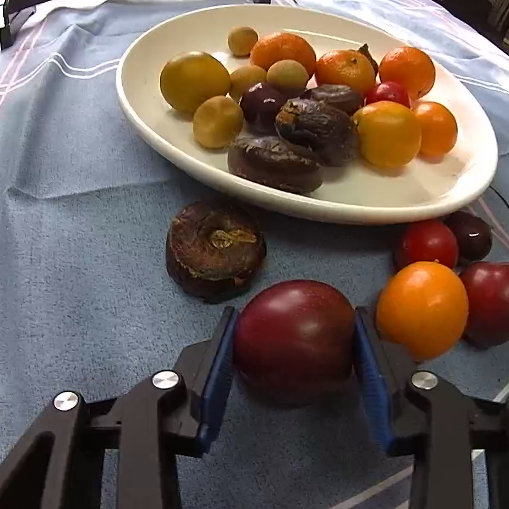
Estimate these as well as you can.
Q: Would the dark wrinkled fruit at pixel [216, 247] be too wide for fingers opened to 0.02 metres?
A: yep
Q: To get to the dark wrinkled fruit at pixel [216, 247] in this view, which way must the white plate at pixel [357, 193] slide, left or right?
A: left
